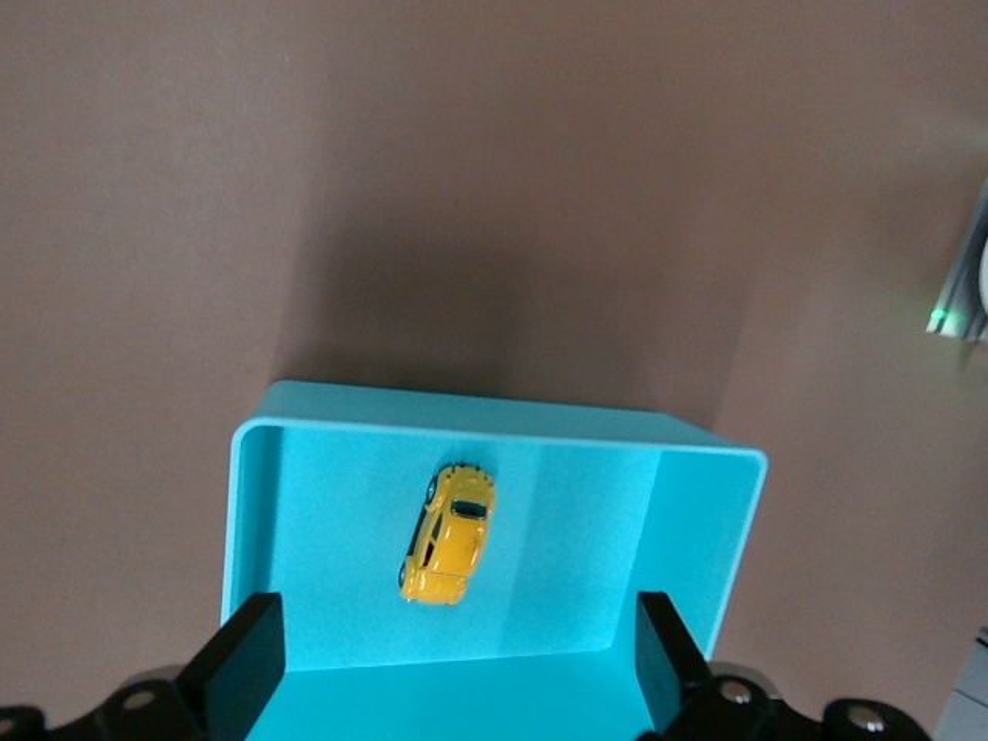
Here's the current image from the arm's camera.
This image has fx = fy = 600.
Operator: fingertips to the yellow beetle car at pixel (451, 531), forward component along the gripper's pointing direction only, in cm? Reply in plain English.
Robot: The yellow beetle car at pixel (451, 531) lies ahead of the gripper tips, along the gripper axis, by 23.3 centimeters.
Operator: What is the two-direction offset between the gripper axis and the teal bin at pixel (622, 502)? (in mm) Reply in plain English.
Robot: The in-plane displacement from the gripper axis to the teal bin at pixel (622, 502) amounts to 110 millimeters to the right and 67 millimeters down.
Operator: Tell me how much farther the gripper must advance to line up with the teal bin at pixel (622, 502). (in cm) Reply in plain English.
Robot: The remaining forward travel before the fingers are even with the teal bin at pixel (622, 502) is 31.6 centimeters.
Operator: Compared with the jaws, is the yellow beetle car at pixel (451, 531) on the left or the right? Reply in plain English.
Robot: The yellow beetle car at pixel (451, 531) is positioned to the gripper's left.
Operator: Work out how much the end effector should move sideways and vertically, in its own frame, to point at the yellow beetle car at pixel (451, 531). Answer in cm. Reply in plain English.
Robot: To center the yellow beetle car at pixel (451, 531) on the tool axis, the gripper moves 2.2 centimeters to the left and 6.2 centimeters down.
